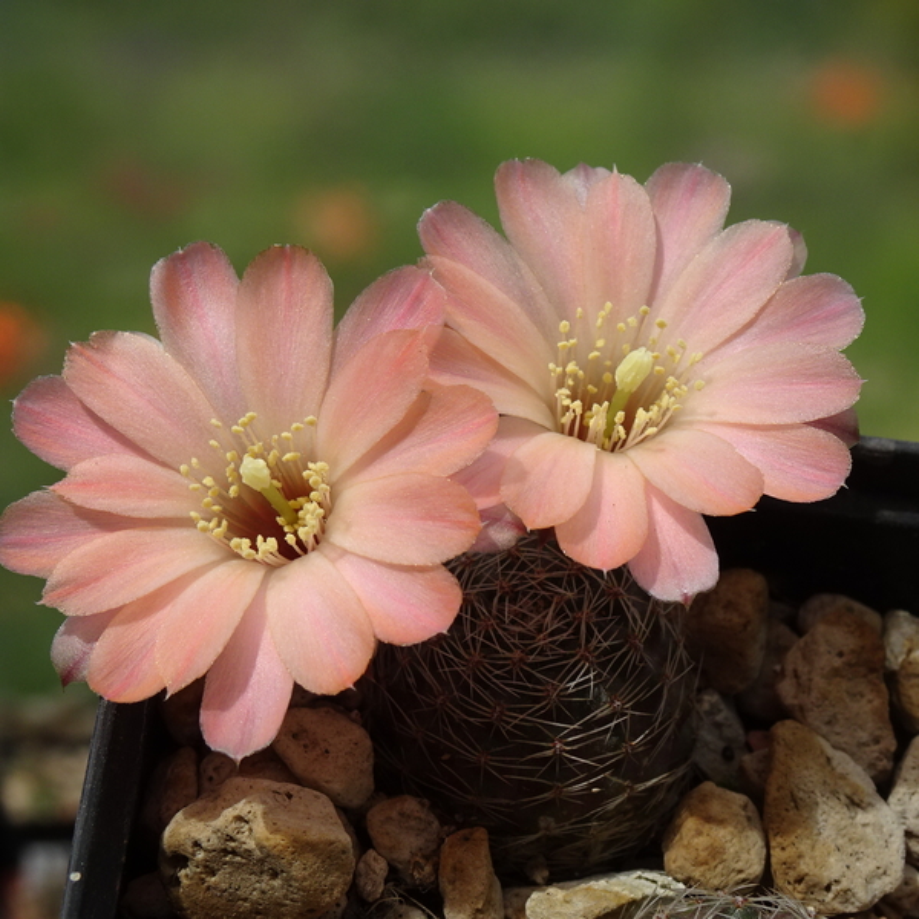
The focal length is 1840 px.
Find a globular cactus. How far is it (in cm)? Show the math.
Position in the image: (542, 711)
Opposite edges: (383, 647), (686, 772)
Span in pixels = sqrt((686 - 383)^2 + (772 - 647)^2) = 328 px
Real span ≈ 2.8 cm
Depth = focal length * real span / span in pixels = 1840 * 2.8 / 328 = 15.7 cm
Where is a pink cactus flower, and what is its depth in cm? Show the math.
Position in the image: (641, 363)
Opposite edges: (441, 204), (818, 498)
Span in pixels = sqrt((818 - 441)^2 + (498 - 204)^2) = 478 px
Real span ≈ 3.9 cm
Depth = focal length * real span / span in pixels = 1840 * 3.9 / 478 = 15.0 cm
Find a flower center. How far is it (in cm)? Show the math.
Position in the image: (619, 379)
Opposite edges: (556, 398), (700, 354)
Span in pixels = sqrt((700 - 556)^2 + (398 - 354)^2) = 151 px
Real span ≈ 1.3 cm
Depth = focal length * real span / span in pixels = 1840 * 1.3 / 151 = 15.8 cm
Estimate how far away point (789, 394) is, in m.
0.147
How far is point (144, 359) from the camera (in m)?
0.149
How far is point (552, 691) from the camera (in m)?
0.154
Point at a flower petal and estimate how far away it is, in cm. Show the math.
Position in the image: (130, 570)
Opposite edges: (42, 596), (213, 539)
Span in pixels = sqrt((213 - 42)^2 + (596 - 539)^2) = 180 px
Real span ≈ 1.4 cm
Depth = focal length * real span / span in pixels = 1840 * 1.4 / 180 = 14.3 cm
